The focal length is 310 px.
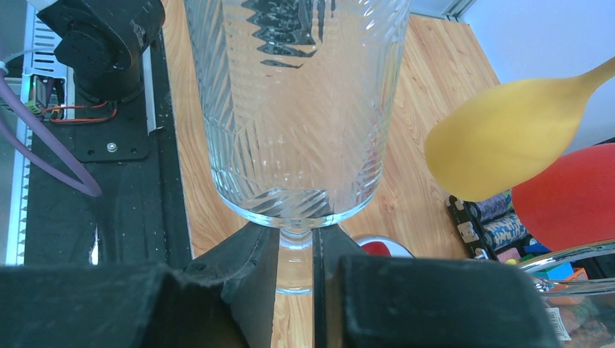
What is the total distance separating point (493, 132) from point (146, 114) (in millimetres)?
358

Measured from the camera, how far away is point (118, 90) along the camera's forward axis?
33.6 centimetres

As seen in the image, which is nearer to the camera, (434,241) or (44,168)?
(44,168)

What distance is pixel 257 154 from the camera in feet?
0.29

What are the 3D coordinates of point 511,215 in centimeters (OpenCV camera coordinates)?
(32.8, 6.9, 48.8)

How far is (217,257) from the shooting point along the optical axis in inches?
3.29

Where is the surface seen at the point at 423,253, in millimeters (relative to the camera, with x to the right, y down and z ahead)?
(170, 116, 443)

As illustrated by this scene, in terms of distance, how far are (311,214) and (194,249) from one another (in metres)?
0.27

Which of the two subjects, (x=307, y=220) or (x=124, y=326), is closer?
(x=124, y=326)

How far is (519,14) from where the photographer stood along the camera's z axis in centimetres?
67.2

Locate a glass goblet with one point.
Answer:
(297, 109)

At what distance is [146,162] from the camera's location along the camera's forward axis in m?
0.35

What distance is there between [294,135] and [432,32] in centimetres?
73.8

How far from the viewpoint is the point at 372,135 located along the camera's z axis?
0.304ft

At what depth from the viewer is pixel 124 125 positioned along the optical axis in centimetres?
35.3

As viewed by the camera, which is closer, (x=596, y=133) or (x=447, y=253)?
(x=447, y=253)

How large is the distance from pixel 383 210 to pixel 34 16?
1.651ft

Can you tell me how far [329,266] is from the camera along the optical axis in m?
0.07
